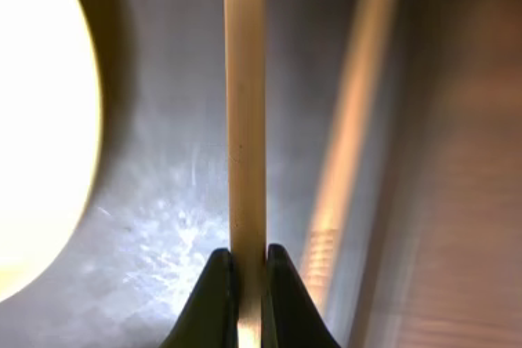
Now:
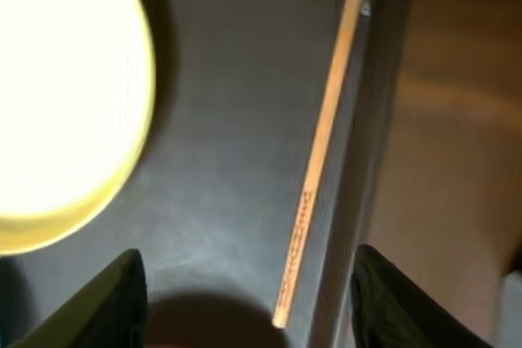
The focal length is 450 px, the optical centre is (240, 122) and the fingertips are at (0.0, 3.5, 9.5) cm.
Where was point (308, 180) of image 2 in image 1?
[329, 213]
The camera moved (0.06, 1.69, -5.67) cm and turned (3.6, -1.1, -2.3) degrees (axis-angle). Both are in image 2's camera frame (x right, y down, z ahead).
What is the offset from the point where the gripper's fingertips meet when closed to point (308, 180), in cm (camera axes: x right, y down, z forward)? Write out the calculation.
Match in image 1: (329, 213)
Lens distortion: small
Without the rotation = (329, 213) rotated by (-3.6, 1.1, 2.3) degrees = (335, 247)
Parallax in y = 247 − 180 = 67 px
Pixels from centre = 247 − 122 = 125 px
Depth = (focal length × move down − pixels from centre × move ahead) / parallax = (450 × 1.69 − 125 × (-5.67)) / 67 = (760.5 − (-708.75)) / 67 = 1469.25 / 67 = 21.9 cm
Right of the camera = (x − centre x) × depth / focal length = (308 − 240) × 21.9 / 450 = 3.3 cm
Down from the camera = (y − centre y) × depth / focal length = (180 − 122) × 21.9 / 450 = 2.8 cm
Offset = (right, down, depth) − fingertips = (3.3, 2.8, 21.9) − (0.0, 3.5, 9.5) = (3.3, -0.7, 12.4) cm
Between the fingers? no
